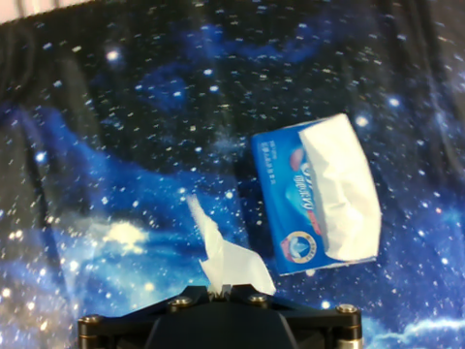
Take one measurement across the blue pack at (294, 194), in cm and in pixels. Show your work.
Physical size ≈ 13.5 cm
Endpoints: (279, 130), (312, 268)
Apparent size = sqrt((312 - 279)^2 + (268 - 130)^2) = 142 px
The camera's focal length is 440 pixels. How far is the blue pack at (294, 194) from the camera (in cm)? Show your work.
Distance = focal length * physical size / apparent size = 440 * 13.5 / 142 = 41.8 cm
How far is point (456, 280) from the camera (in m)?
0.458
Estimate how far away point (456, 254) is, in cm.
45.6
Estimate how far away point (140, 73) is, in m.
0.460
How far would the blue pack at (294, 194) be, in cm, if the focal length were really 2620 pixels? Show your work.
Distance = focal length * physical size / apparent size = 2620 * 13.5 / 142 = 249.1 cm
